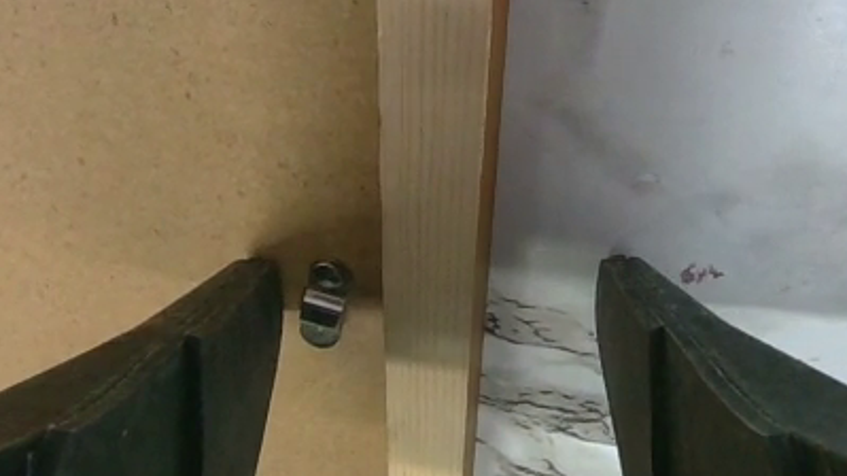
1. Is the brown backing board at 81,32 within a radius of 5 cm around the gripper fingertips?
No
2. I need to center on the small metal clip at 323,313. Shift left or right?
Left
